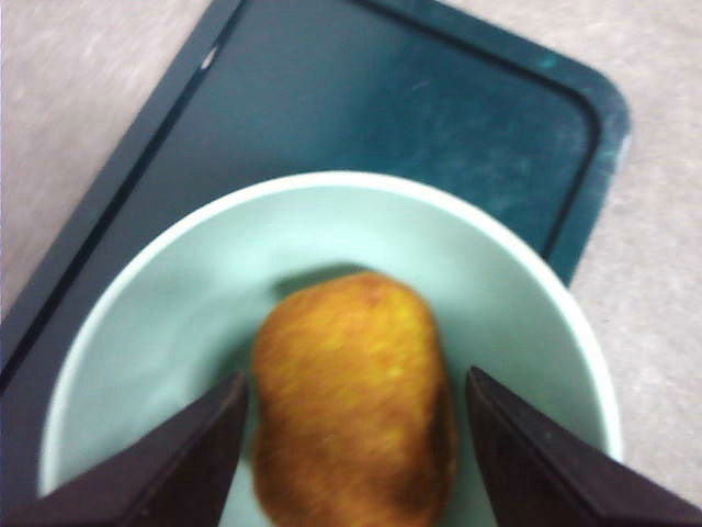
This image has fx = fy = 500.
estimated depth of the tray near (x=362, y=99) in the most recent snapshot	19 centimetres.
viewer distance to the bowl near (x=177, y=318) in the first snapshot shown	14 centimetres.
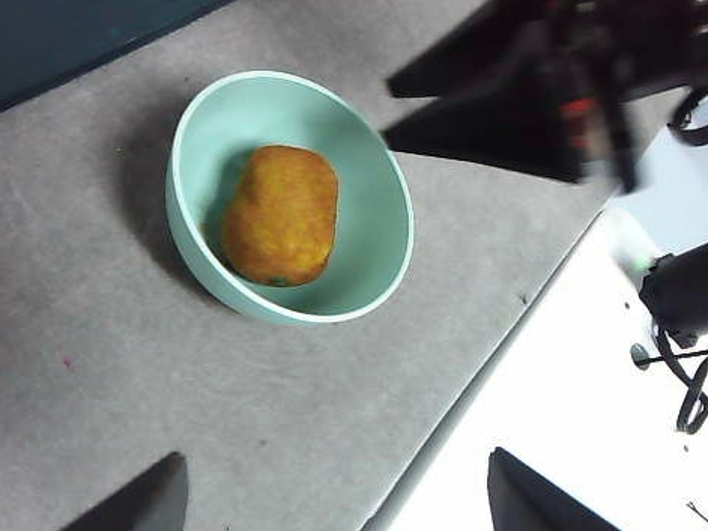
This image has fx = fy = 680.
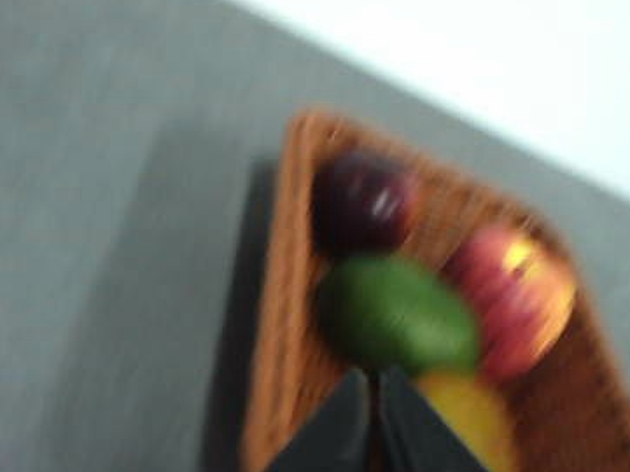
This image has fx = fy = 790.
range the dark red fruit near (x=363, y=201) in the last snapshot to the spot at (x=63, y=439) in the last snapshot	19 centimetres.
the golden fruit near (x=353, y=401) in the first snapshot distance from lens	12 centimetres.
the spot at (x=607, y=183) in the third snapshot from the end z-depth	18 centimetres.
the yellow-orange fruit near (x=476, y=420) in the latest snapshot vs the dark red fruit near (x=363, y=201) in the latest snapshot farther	The dark red fruit.
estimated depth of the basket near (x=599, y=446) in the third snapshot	37 centimetres.
